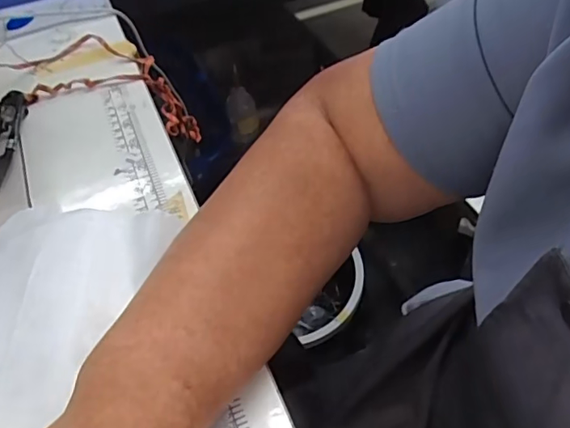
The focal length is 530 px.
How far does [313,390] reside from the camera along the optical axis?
0.479 meters

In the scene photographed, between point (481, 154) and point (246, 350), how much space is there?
163 millimetres

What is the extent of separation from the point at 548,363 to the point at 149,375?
179 millimetres

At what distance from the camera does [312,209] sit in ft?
0.985

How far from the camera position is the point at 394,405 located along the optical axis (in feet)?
1.367

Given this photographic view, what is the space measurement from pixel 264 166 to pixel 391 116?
0.078 metres

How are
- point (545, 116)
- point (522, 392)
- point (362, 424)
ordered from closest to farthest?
1. point (545, 116)
2. point (522, 392)
3. point (362, 424)

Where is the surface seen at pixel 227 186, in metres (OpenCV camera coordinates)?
(-0.034, -0.017, 0.313)

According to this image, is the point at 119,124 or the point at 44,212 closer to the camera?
the point at 44,212

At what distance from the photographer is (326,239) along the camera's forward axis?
0.997 ft

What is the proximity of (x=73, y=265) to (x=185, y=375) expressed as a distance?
0.402 feet

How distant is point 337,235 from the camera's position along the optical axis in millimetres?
309

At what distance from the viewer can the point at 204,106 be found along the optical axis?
1.062 metres

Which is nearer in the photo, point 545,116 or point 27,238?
point 545,116

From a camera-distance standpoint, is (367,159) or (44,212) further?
(44,212)

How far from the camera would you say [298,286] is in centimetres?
29.1

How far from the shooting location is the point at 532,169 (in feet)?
0.778

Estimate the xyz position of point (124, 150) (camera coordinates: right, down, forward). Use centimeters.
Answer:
(-12.4, -5.0, 40.6)

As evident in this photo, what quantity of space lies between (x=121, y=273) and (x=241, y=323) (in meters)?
0.094

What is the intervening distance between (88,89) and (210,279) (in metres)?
0.261

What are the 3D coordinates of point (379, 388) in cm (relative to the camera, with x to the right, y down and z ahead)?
(7.5, 13.8, 42.5)

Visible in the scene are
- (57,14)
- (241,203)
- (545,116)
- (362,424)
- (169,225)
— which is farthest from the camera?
(57,14)

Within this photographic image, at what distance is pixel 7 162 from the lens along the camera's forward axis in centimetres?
39.4
